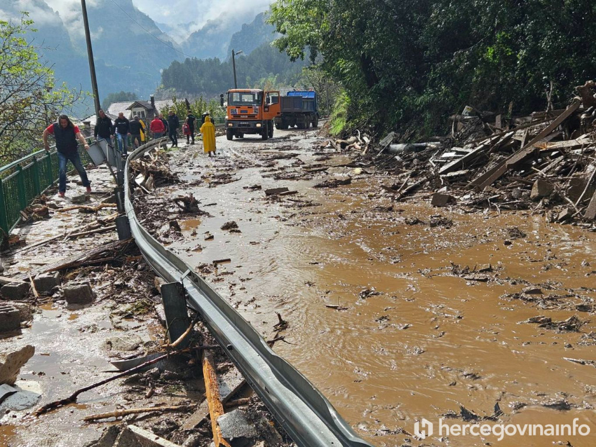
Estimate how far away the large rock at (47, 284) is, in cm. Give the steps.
Edge pixels: (33, 282), (60, 282)
Real size ≈ 35.1 cm
Apparent size = 60 − 33 = 27 px
Focal length ≈ 490 px
Depth = focal length × real size / apparent size = 490 × 35.1 / 27 = 637.0 cm
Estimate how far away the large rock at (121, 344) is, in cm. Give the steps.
Edge pixels: (106, 344), (142, 341)
Real size ≈ 34.8 cm
Apparent size = √((142 − 106)² + (344 − 341)²) = 36 px
Depth = focal length × real size / apparent size = 490 × 34.8 / 36 = 473.7 cm
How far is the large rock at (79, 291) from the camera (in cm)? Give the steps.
Edge pixels: (63, 293), (95, 294)
Real size ≈ 38.7 cm
Apparent size = √((95 − 63)² + (294 − 293)²) = 32 px
Depth = focal length × real size / apparent size = 490 × 38.7 / 32 = 592.6 cm
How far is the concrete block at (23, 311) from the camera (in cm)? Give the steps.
Edge pixels: (19, 302), (30, 320)
Real size ≈ 23.4 cm
Apparent size = √((30 − 19)² + (320 − 302)²) = 21 px
Depth = focal length × real size / apparent size = 490 × 23.4 / 21 = 546.0 cm
